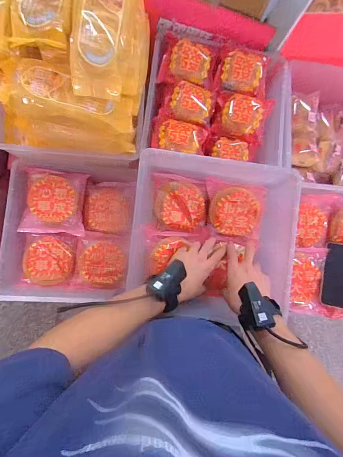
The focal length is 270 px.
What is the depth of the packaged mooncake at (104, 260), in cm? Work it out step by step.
Edge pixels: (76, 263), (127, 263)
Real span ≈ 12.0 cm
Span in the image = 127 − 76 = 51 px
Depth = focal length × real span / span in the image = 270 × 12.0 / 51 = 63.5 cm
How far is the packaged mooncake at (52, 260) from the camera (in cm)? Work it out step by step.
Edge pixels: (22, 260), (75, 260)
Real span ≈ 12.3 cm
Span in the image = 75 − 22 = 53 px
Depth = focal length × real span / span in the image = 270 × 12.3 / 53 = 62.7 cm
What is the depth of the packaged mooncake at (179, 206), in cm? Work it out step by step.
Edge pixels: (180, 176), (180, 231)
Real span ≈ 11.9 cm
Span in the image = 231 − 176 = 55 px
Depth = focal length × real span / span in the image = 270 × 11.9 / 55 = 58.4 cm
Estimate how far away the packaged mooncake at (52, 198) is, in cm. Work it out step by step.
Edge pixels: (17, 228), (84, 228)
Real span ≈ 15.2 cm
Span in the image = 84 − 17 = 67 px
Depth = focal length × real span / span in the image = 270 × 15.2 / 67 = 61.3 cm
